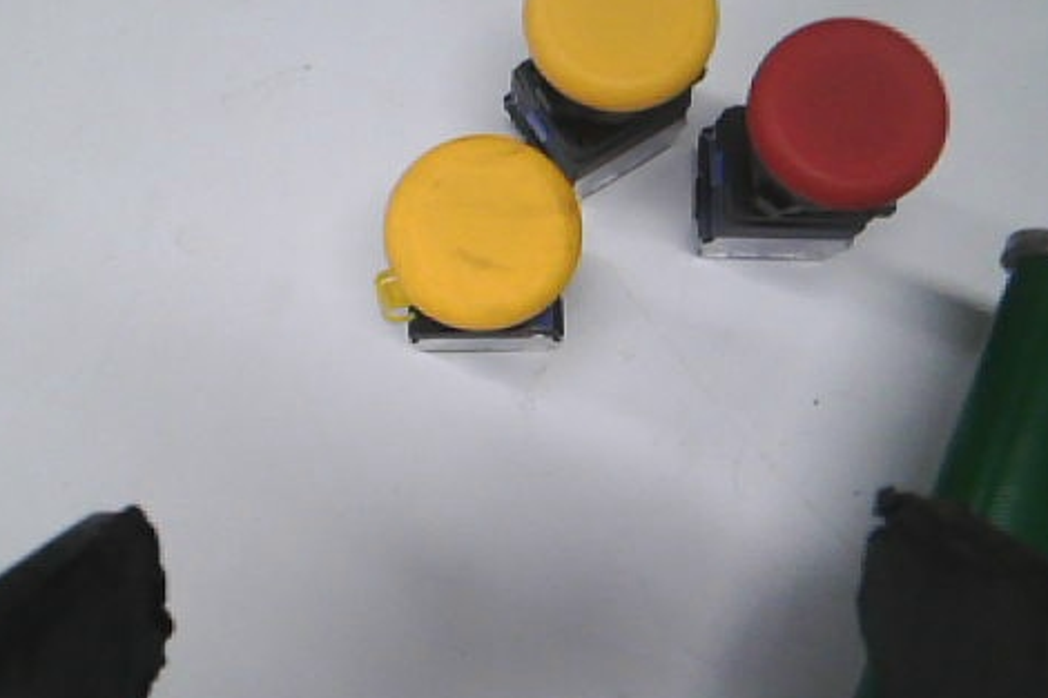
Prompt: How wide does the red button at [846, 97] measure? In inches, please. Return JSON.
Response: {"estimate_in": 1.5}

